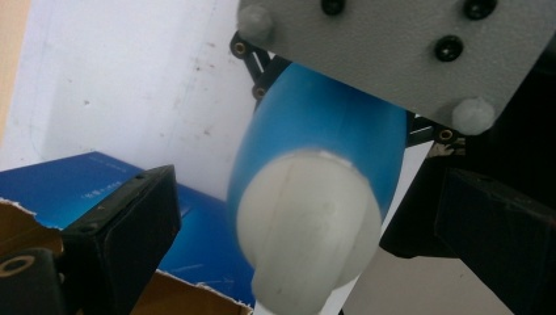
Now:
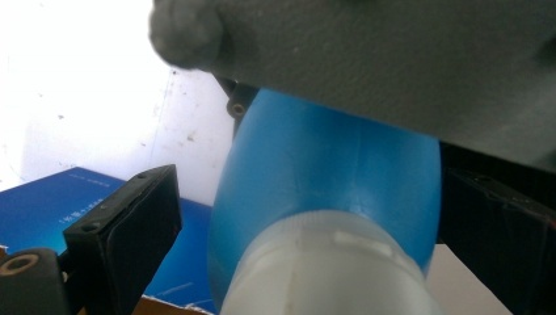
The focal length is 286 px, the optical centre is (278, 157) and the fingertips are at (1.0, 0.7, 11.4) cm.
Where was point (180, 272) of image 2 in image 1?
[191, 253]
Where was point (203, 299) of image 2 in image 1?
[213, 280]
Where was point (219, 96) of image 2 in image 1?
[239, 94]
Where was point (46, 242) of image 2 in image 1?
[67, 214]
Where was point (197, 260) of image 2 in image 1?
[208, 245]
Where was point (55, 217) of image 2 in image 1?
[76, 193]
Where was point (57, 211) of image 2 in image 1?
[77, 189]
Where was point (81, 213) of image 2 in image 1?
[100, 193]
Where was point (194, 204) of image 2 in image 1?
[206, 196]
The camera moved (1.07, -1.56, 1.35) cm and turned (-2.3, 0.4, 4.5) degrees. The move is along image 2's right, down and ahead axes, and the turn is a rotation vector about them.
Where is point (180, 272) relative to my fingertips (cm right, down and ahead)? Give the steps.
In image 1: (191, 253)
Lens distortion: small
Corrected for the turn = (191, 253) rotated by (2.3, -0.4, -4.5) degrees = (197, 247)
Shift in y = 247 - 272 = -25 px
Pixels from centre = 247 - 157 = 90 px
Depth = (focal length · move down - pixels from centre · move ahead) / shift = (286 · (-1.56) - 90 · 1.35) / (-25) = (-446.16 - 121.5) / (-25) = -567.66 / (-25) = 22.7 cm
Right of the camera = (x - centre x) · depth / focal length = (180 - 278) · 22.7 / 286 = -7.8 cm
Down from the camera = (y - centre y) · depth / focal length = (272 - 157) · 22.7 / 286 = 9.1 cm
Offset = (right, down, depth) - fingertips = (-7.8, 9.1, 22.7) - (1.0, 0.7, 11.4) = (-8.8, 8.4, 11.3) cm
Between the fingers? no
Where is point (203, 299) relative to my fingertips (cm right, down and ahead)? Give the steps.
In image 1: (213, 280)
Lens distortion: small
Corrected for the turn = (213, 280) rotated by (2.3, -0.4, -4.5) degrees = (221, 271)
Shift in y = 271 - 299 = -28 px
Pixels from centre = 271 - 157 = 114 px
Depth = (focal length · move down - pixels from centre · move ahead) / shift = (286 · (-1.56) - 114 · 1.35) / (-28) = (-446.16 - 153.9) / (-28) = -600.06 / (-28) = 21.4 cm
Right of the camera = (x - centre x) · depth / focal length = (203 - 278) · 21.4 / 286 = -5.6 cm
Down from the camera = (y - centre y) · depth / focal length = (299 - 157) · 21.4 / 286 = 10.6 cm
Offset = (right, down, depth) - fingertips = (-5.6, 10.6, 21.4) - (1.0, 0.7, 11.4) = (-6.6, 9.9, 10.0) cm
Between the fingers? no
